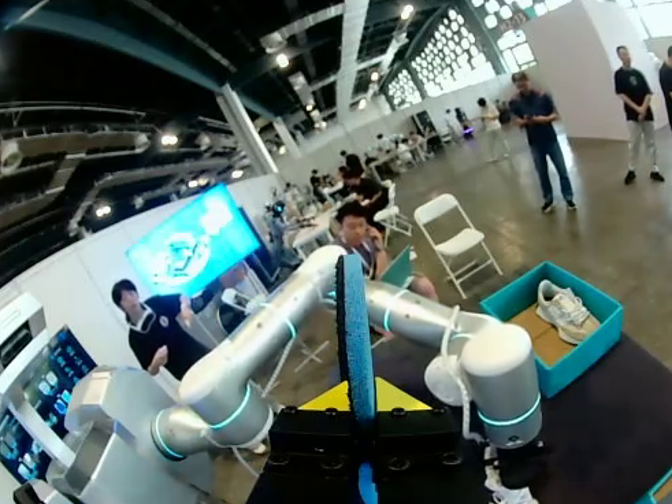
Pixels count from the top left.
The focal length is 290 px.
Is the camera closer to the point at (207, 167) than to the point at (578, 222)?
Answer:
no
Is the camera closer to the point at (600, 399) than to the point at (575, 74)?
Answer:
yes
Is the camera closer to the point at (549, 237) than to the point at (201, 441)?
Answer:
no
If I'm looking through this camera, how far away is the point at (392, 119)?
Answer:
7.2 meters.
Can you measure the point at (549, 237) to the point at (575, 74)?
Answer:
The distance is about 4.2 meters.
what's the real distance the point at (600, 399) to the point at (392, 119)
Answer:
roughly 7.9 meters
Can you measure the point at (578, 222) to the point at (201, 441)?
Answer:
I get 3.4 meters.
